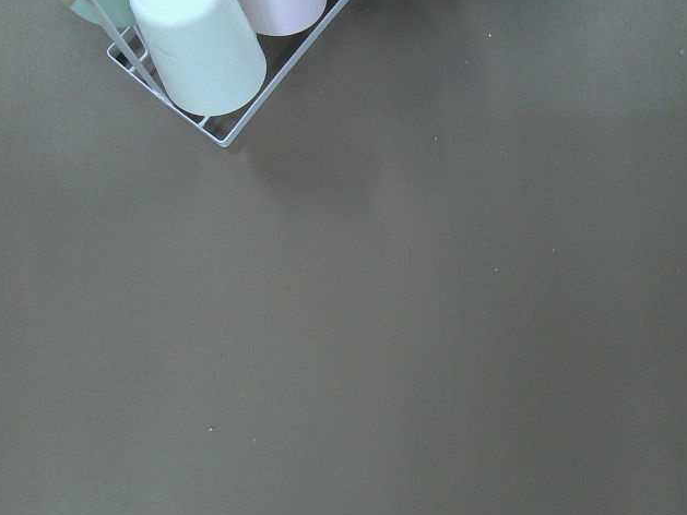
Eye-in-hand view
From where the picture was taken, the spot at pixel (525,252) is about 45.6 cm away.
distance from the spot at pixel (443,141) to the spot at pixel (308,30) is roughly 16.3 cm
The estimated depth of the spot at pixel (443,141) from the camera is 46.6 cm.
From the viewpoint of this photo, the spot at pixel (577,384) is 44.4 cm away.
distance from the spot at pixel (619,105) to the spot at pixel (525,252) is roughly 16.6 cm
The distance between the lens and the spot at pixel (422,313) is 44.9 cm.
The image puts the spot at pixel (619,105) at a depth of 47.1 cm.
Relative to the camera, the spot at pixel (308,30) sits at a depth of 47.3 cm.
